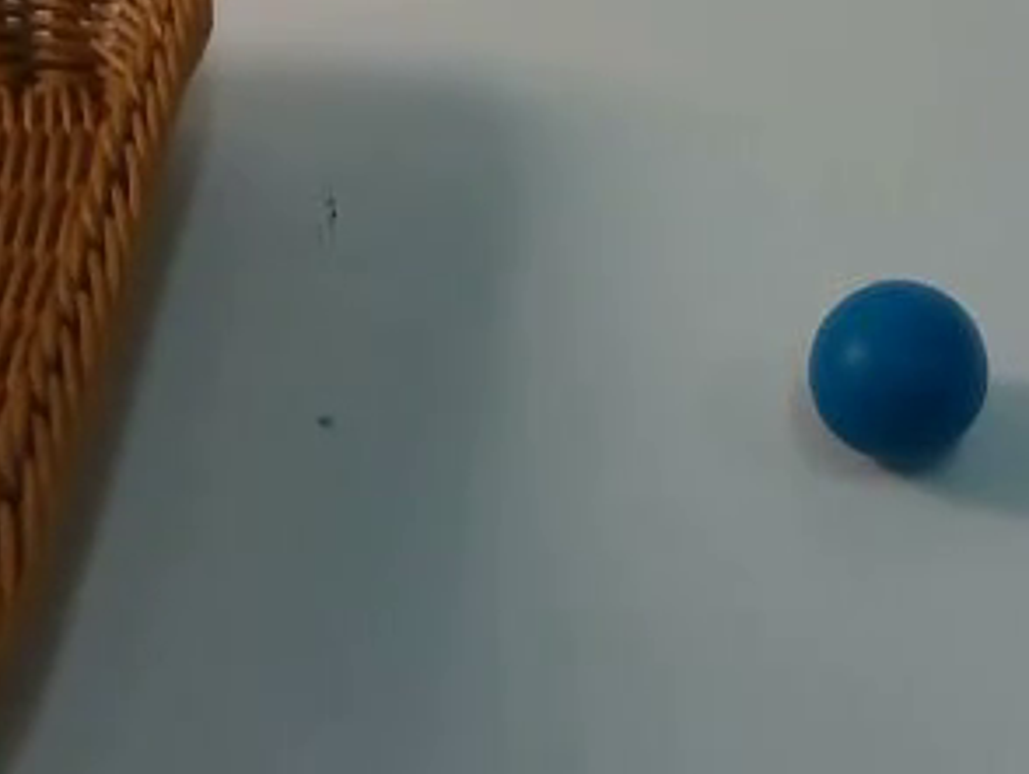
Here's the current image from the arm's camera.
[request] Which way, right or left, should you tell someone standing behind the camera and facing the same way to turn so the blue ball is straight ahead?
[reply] right
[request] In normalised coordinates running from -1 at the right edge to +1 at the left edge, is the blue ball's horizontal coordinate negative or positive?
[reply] negative
